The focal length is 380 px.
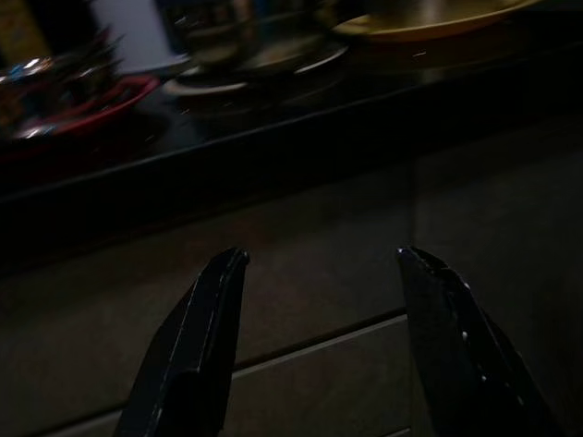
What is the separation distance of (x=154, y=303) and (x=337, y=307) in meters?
0.162

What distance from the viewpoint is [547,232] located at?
37.7cm

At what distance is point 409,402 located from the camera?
18.30 inches

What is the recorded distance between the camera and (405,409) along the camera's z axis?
470mm

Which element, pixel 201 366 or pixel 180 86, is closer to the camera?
pixel 201 366

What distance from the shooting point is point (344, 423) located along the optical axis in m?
0.451

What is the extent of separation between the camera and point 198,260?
293mm

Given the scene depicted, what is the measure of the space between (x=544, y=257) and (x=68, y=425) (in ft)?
1.628

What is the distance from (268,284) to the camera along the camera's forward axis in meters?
0.320

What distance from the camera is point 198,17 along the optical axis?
1.021 ft

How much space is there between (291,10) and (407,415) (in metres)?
0.484

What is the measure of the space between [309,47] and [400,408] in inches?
17.02

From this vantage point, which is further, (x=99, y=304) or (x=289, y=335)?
(x=289, y=335)

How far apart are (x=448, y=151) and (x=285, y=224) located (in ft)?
0.477

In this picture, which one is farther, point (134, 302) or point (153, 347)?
point (134, 302)

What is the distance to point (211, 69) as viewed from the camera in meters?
0.345

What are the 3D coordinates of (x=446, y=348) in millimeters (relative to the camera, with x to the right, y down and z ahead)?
(32, 26, 76)

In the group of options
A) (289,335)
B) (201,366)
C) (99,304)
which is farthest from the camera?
(289,335)

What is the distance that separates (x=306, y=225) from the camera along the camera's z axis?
302mm

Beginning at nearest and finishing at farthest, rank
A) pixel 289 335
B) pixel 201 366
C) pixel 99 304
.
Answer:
pixel 201 366 < pixel 99 304 < pixel 289 335

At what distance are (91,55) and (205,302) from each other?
30.4 centimetres

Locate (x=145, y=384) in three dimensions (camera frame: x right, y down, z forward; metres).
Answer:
(-0.025, 0.028, 0.064)

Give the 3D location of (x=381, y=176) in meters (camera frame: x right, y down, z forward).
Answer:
(0.071, -0.033, 0.298)
